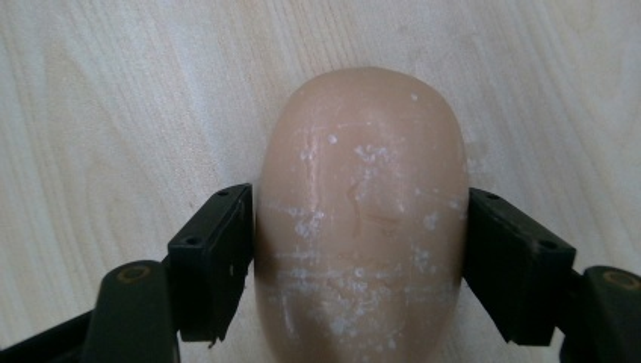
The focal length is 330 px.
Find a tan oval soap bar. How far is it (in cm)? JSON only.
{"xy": [362, 215], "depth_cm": 6.9}
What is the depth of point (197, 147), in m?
0.107
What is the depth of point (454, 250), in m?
0.076
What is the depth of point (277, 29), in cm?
10.5
